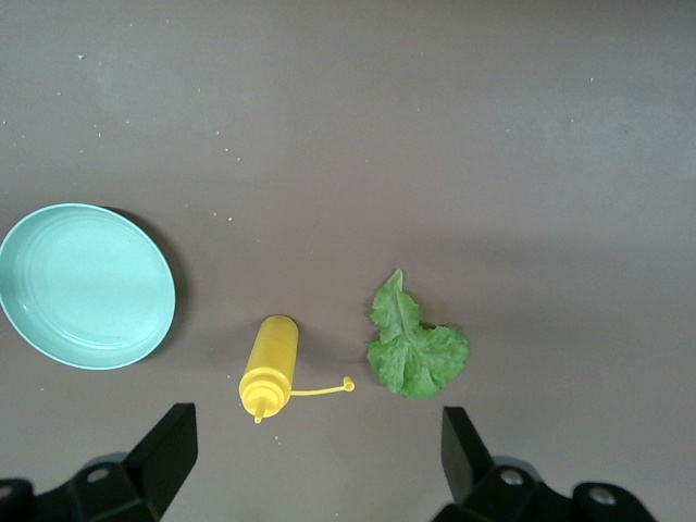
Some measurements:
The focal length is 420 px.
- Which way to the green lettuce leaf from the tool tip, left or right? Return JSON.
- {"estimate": "right"}
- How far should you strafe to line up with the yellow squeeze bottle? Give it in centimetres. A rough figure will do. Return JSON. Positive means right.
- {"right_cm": -6}
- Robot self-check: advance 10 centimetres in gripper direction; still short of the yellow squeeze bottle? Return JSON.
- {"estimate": true}
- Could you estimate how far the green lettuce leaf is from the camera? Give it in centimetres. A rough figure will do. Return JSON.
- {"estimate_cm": 52}
